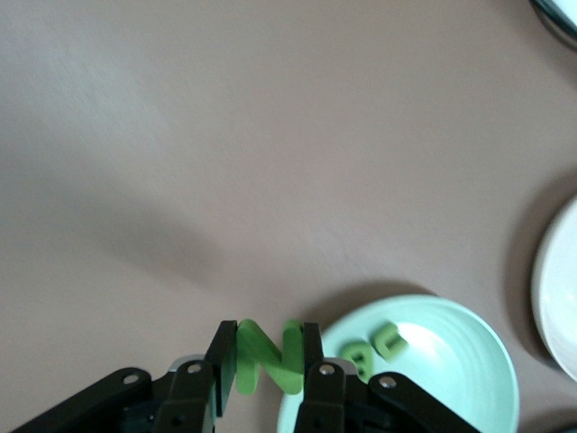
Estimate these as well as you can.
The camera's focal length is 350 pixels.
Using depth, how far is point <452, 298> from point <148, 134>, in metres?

0.273

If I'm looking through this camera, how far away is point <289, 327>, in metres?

0.157

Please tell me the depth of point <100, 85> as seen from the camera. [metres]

0.232

